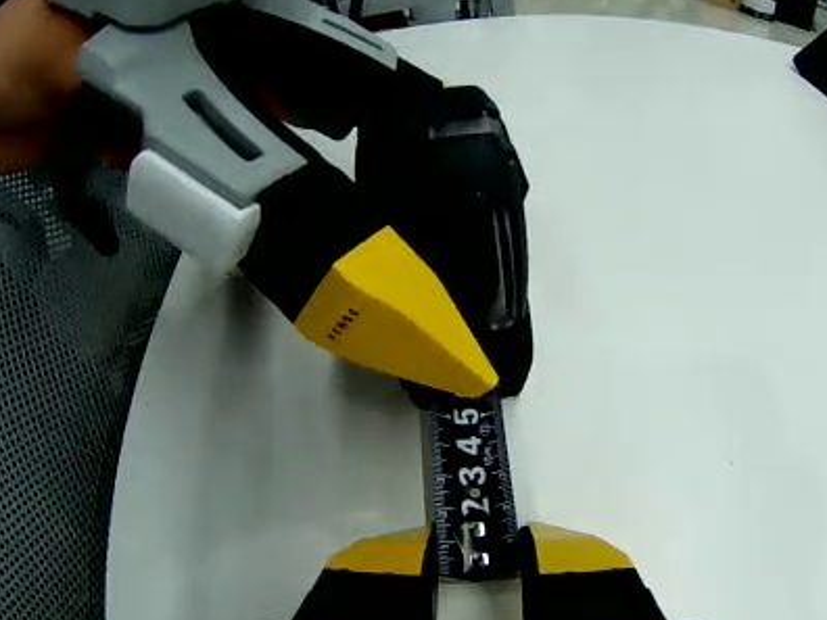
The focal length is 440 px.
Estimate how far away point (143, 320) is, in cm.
19.9
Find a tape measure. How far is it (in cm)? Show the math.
Position in the image: (475, 512)
Opposite edges: (431, 494), (510, 485)
Size in the image = √((510 - 431)² + (494 - 485)²) = 80 px
True size ≈ 2.2 cm
Distance from the camera = focal length × true size / size in the image = 440 × 2.2 / 80 = 12.1 cm
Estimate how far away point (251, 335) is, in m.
0.175
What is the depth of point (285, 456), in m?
0.143
